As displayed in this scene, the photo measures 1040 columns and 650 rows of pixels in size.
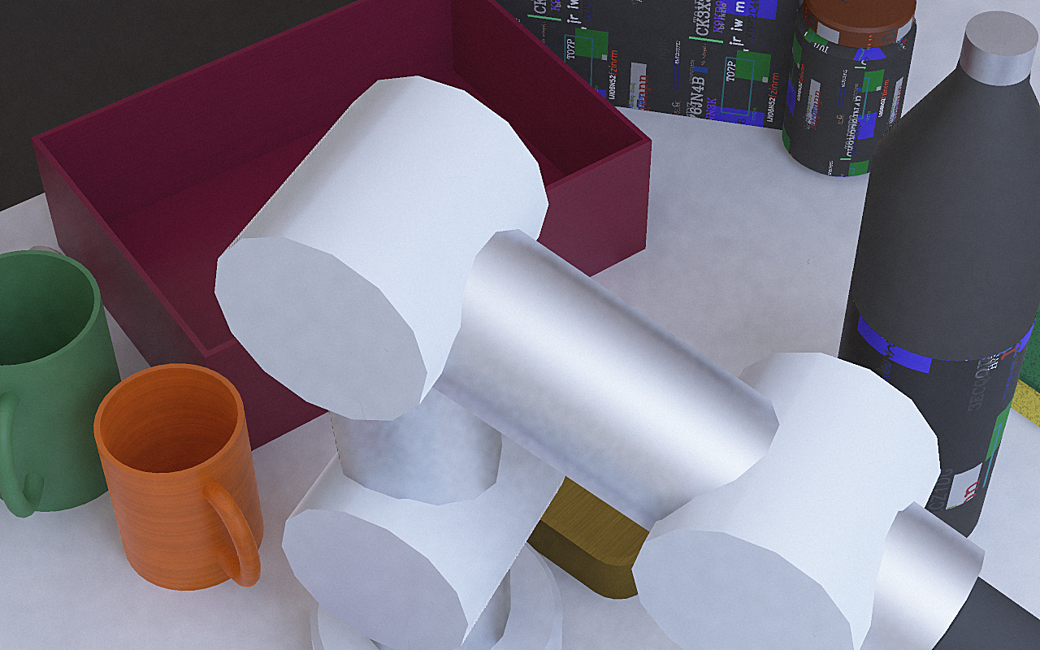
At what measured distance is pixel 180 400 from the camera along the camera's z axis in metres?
0.987

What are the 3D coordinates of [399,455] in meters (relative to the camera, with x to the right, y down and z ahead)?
(-0.050, 0.054, 0.800)

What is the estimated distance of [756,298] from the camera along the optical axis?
112.8cm

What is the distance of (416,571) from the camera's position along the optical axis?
82.1 cm

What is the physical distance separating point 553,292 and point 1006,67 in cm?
21.7

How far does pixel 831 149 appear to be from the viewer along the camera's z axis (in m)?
1.176

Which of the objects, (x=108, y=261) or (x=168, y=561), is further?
(x=108, y=261)

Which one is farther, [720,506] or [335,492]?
[335,492]

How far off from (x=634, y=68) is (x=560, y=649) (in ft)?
1.398

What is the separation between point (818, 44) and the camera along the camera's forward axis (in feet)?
3.710

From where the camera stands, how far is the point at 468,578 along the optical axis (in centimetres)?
82.4

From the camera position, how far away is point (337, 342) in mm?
733

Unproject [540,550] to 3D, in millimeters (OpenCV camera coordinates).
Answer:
(11, 117, 1002)

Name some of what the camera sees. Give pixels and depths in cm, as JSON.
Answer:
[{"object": "bottle", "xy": [955, 256], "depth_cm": 83.9}]

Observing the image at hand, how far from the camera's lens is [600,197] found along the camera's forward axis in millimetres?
1098

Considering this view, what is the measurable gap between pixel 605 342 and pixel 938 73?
602 mm

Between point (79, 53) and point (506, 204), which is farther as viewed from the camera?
point (79, 53)

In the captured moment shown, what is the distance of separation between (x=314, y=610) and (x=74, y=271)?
0.218 meters
